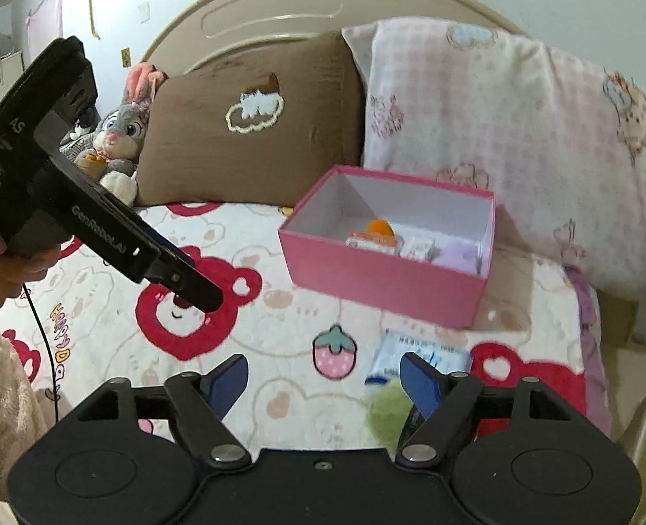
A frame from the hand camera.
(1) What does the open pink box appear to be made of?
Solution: It appears to be made of cardboard.
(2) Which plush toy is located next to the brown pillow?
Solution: The grey rabbit
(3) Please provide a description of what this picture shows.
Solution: A black gripper faces a bed with a patterned sheet, on which there are pillows, a plush toy, a packet and an open box holding a few small items, while a hand holds a black device at the left.
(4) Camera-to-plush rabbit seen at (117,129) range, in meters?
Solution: About 0.741 m.
